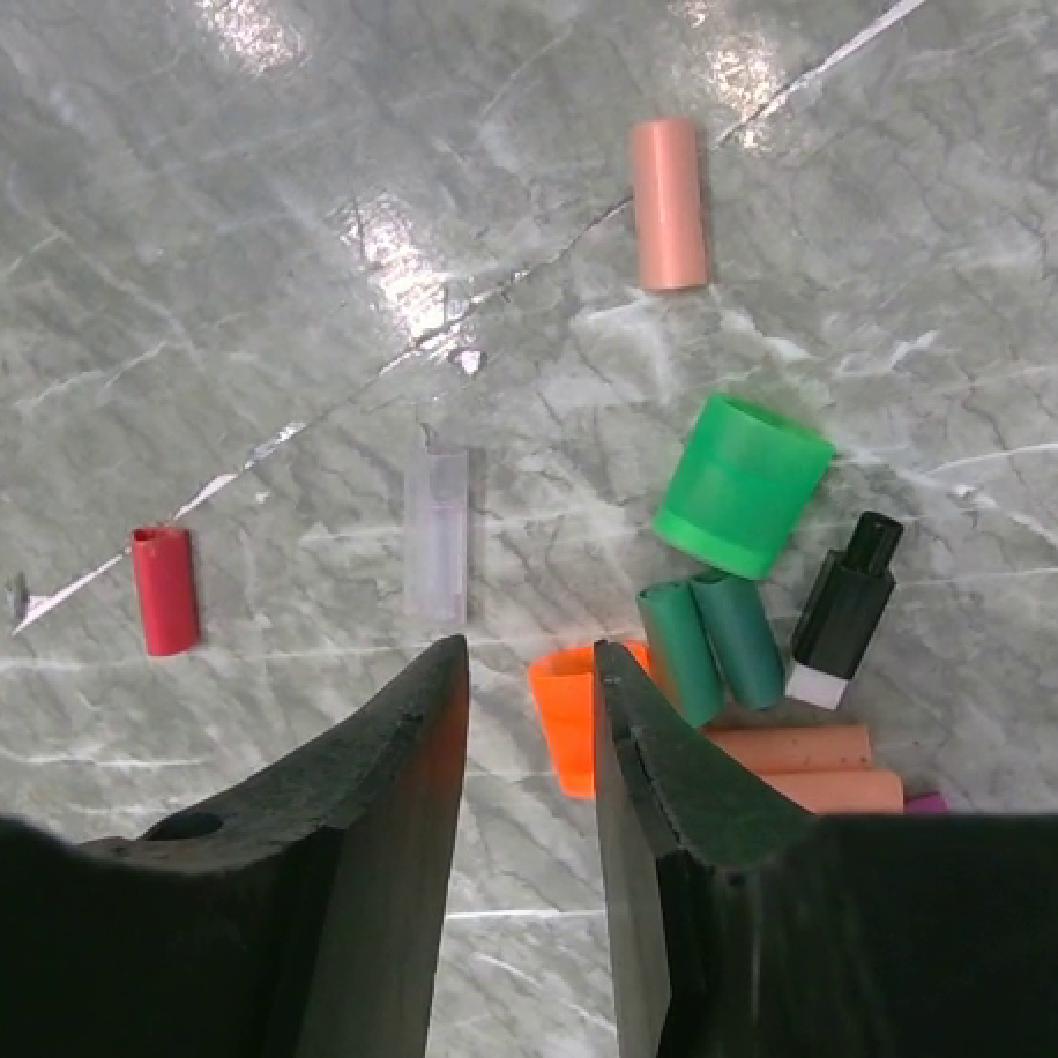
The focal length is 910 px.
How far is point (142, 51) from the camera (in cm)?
18.9
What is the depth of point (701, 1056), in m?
0.06
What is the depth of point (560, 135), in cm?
17.7
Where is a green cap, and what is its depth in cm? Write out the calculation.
Pixel: (749, 474)
Opposite edges: (704, 559), (776, 416)
Apparent span = √((776 - 704)² + (559 - 416)²) = 160 px
True span ≈ 3.1 cm
Depth = focal length · true span / apparent span = 910 · 3.1 / 160 = 17.6 cm
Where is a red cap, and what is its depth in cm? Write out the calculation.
Pixel: (162, 548)
Opposite edges: (159, 525), (171, 653)
Apparent span = √((171 - 159)² + (653 - 525)²) = 129 px
True span ≈ 3.2 cm
Depth = focal length · true span / apparent span = 910 · 3.2 / 129 = 22.6 cm
